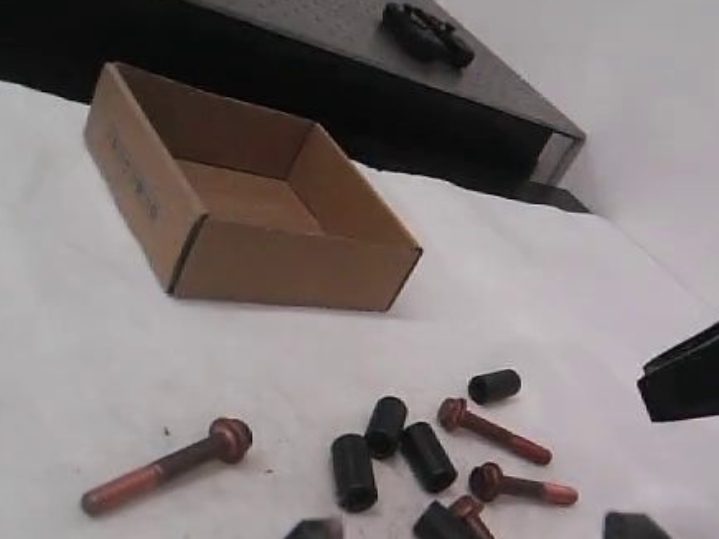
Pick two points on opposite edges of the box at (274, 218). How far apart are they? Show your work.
Actual span ≈ 18.8 cm
Opposite edges: (96, 164), (416, 261)
Apparent span = √((416 − 96)² + (261 − 164)²) = 334 px
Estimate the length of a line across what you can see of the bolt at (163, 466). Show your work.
Actual span ≈ 7.2 cm
Opposite edges: (81, 499), (250, 432)
Apparent span = √((250 − 81)² + (499 − 432)²) = 182 px
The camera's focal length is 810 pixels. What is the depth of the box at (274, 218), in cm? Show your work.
Depth = focal length × actual span / apparent span = 810 × 18.8 / 334 = 45.6 cm
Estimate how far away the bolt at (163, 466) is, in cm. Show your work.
Depth = focal length × actual span / apparent span = 810 × 7.2 / 182 = 32.0 cm
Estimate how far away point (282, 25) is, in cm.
66.6
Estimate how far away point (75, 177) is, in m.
0.452
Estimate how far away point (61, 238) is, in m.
0.402
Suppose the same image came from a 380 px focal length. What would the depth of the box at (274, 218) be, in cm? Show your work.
Depth = focal length × actual span / apparent span = 380 × 18.8 / 334 = 21.4 cm
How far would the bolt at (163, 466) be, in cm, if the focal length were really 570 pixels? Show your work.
Depth = focal length × actual span / apparent span = 570 × 7.2 / 182 = 22.5 cm
